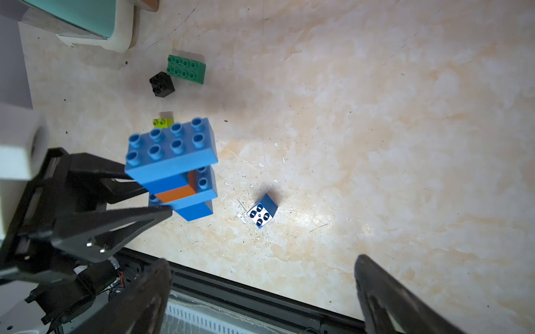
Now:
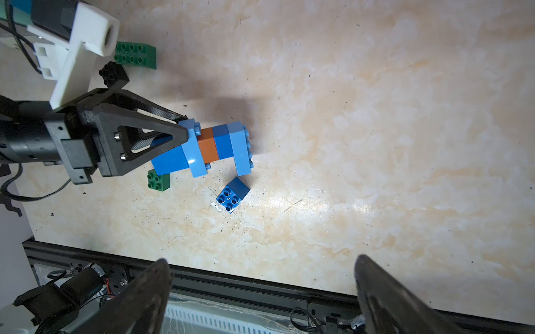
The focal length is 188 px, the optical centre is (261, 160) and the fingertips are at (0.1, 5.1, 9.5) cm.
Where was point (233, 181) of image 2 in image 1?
[264, 198]
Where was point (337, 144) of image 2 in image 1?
[369, 178]
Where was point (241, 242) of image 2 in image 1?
[261, 255]
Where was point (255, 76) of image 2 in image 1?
[298, 104]
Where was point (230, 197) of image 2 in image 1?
[262, 213]
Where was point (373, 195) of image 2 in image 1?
[397, 230]
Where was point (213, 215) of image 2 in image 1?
[238, 225]
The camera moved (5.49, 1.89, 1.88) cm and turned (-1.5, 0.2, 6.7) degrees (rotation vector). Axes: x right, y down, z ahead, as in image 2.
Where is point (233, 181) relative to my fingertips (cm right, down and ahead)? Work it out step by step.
Match in image 1: (264, 198)
Lens distortion: small
Without the rotation = (264, 198) rotated by (1.5, -0.2, -6.7) degrees = (267, 192)
Parallax in x = 267 - 233 = 34 px
Pixels from centre = 267 - 261 = 6 px
Depth = (focal length × move right - pixels from centre × move ahead) / parallax = (188 × 5.49 - 6 × 1.88) / 34 = (1032.12 - 11.28) / 34 = 1020.84 / 34 = 30.0 cm
Right of the camera ≈ -4.6 cm
Down from the camera ≈ 3.1 cm
Offset = (right, down, depth) - fingertips = (-4.6, 3.1, 30.0) - (0.1, 5.1, 9.5) = (-4.7, -2.0, 20.5) cm
Between the fingers? no
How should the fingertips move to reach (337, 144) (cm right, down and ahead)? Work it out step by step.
Match in image 1: (369, 178)
Lens distortion: small
Without the rotation = (369, 178) rotated by (1.5, -0.2, -6.7) degrees = (369, 160)
Parallax in x = 369 - 337 = 32 px
Pixels from centre = 369 - 261 = 108 px
Depth = (focal length × move right - pixels from centre × move ahead) / parallax = (188 × 5.49 - 108 × 1.88) / 32 = (1032.12 - 203.04) / 32 = 829.08 / 32 = 25.9 cm
Right of the camera = (x - centre x) × depth / focal length = (337 - 261) × 25.9 / 188 = 10.5 cm
Down from the camera = (y - centre y) × depth / focal length = (144 - 160) × 25.9 / 188 = -2.2 cm
Offset = (right, down, depth) - fingertips = (10.5, -2.2, 25.9) - (0.1, 5.1, 9.5) = (10.4, -7.3, 16.4) cm
Between the fingers? no
